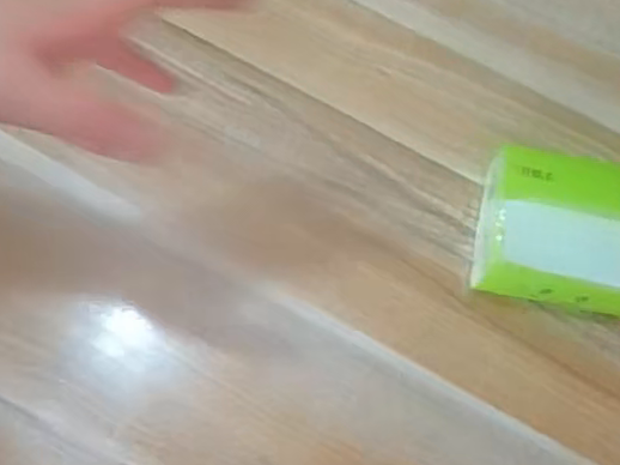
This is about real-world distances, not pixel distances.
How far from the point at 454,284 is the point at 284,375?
124 mm

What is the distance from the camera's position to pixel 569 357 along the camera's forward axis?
0.50 metres

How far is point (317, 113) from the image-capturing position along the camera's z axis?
53.9 centimetres

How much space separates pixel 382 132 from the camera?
0.54 m

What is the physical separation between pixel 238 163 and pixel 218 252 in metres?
0.06

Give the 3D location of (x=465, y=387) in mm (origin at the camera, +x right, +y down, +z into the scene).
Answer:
(97, 97, 487)

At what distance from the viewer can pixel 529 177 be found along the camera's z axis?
47.3 centimetres

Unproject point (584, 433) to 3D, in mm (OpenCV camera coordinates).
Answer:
(169, 124, 483)

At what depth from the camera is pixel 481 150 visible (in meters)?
0.53

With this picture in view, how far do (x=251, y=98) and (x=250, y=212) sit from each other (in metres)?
0.08

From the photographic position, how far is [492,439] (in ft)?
1.58

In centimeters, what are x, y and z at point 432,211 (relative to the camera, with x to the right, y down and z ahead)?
(8.1, -1.4, 52.0)

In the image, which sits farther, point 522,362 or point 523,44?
point 523,44

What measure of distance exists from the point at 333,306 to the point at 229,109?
152mm

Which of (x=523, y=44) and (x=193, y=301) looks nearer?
(x=193, y=301)

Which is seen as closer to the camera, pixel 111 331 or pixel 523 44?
pixel 111 331

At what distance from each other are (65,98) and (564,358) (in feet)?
1.16

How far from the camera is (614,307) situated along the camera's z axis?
47.7 centimetres

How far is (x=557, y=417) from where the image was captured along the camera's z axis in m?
0.48

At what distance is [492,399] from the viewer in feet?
1.60

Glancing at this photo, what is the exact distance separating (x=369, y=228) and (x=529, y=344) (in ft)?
0.41
